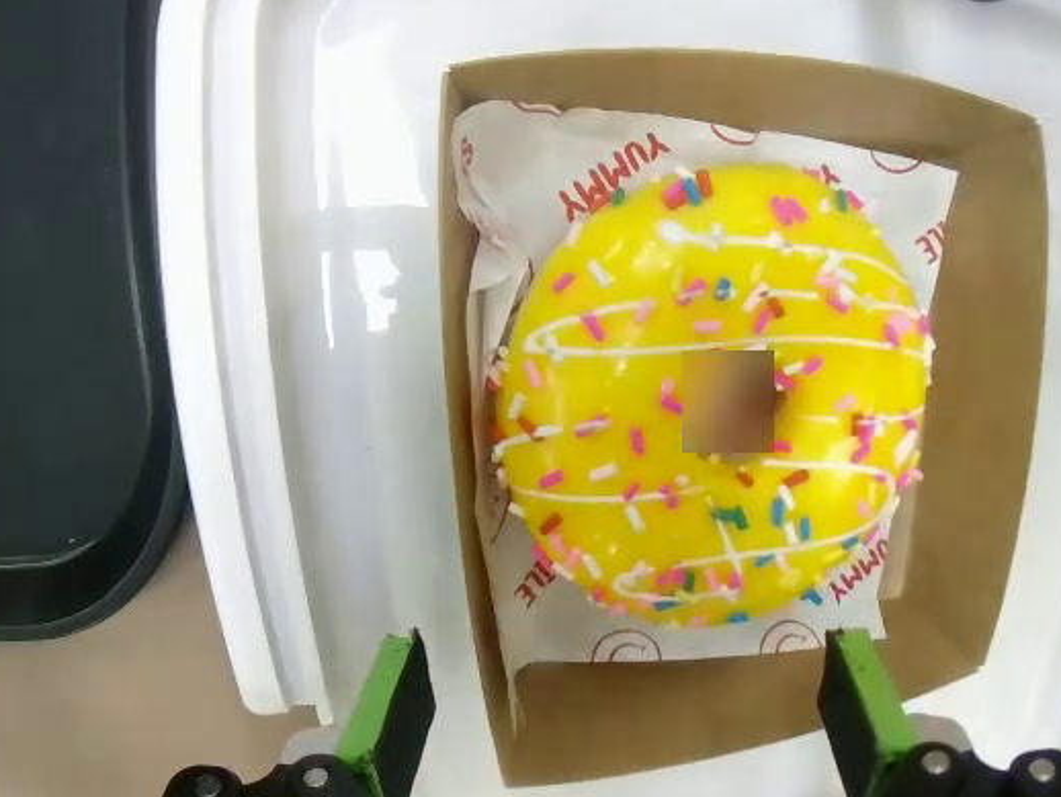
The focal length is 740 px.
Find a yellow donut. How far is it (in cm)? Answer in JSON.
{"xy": [744, 255], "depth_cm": 12.3}
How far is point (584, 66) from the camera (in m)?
0.120
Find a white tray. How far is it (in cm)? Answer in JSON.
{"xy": [312, 25], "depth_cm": 11.9}
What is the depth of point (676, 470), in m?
0.128
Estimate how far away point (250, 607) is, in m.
0.133
